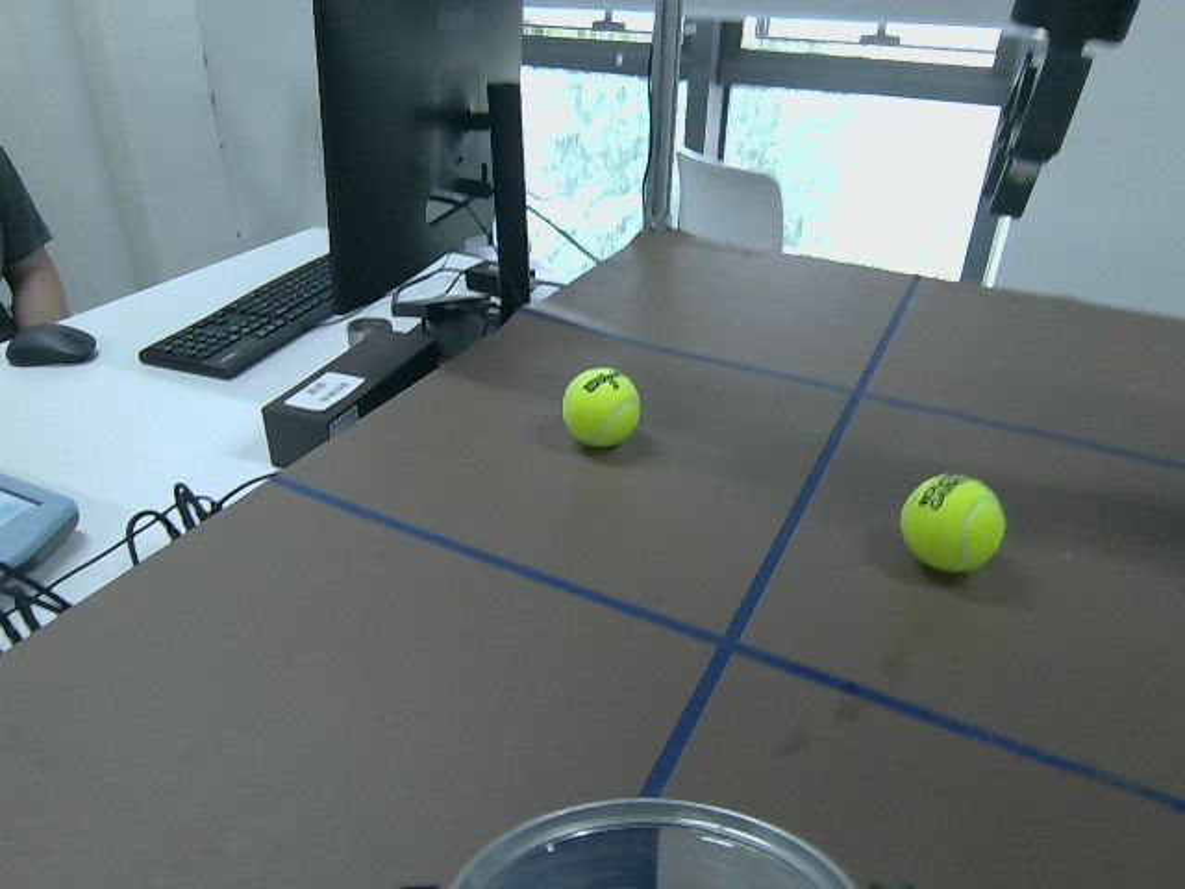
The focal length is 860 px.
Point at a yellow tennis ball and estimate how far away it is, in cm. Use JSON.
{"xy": [952, 517], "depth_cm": 59.0}
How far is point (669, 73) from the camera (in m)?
1.201
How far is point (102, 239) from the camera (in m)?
2.166
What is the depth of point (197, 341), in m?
1.119
